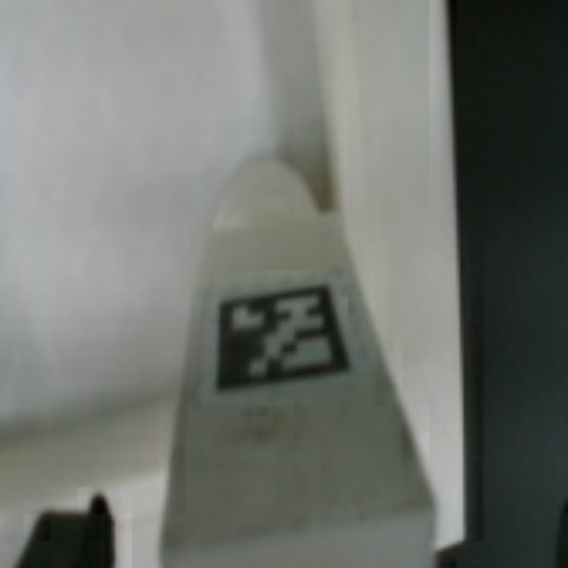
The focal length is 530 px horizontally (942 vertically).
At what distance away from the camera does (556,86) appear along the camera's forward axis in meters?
0.15

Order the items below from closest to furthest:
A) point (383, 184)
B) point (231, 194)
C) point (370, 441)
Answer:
point (370, 441) → point (383, 184) → point (231, 194)

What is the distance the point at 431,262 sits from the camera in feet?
0.42

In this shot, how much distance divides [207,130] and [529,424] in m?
0.12

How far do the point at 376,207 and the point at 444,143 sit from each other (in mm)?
18

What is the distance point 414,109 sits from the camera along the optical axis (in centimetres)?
12.2

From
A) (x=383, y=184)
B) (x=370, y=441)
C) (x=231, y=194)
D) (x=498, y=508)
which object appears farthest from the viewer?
(x=498, y=508)

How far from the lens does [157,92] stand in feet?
0.48

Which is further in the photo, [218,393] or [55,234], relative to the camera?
[55,234]

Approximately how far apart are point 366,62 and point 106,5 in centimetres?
6.9

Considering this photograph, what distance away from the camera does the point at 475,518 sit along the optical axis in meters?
0.18

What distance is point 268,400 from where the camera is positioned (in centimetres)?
8.2

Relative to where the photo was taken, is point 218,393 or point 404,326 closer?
point 218,393

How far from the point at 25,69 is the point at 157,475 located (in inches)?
2.71

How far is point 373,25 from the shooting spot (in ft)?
0.39

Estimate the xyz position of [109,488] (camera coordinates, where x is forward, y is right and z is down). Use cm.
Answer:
(13.7, -4.4, 2.9)

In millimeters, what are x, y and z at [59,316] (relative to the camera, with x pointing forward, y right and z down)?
(154, -64, 5)

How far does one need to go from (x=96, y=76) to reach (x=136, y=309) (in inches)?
1.49

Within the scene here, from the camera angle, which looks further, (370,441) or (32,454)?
(32,454)

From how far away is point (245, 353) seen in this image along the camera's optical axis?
9.1 cm

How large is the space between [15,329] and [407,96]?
0.11 m

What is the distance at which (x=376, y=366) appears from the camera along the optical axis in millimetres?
85

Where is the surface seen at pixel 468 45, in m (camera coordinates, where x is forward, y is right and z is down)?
(0.149, 0.052, -0.038)
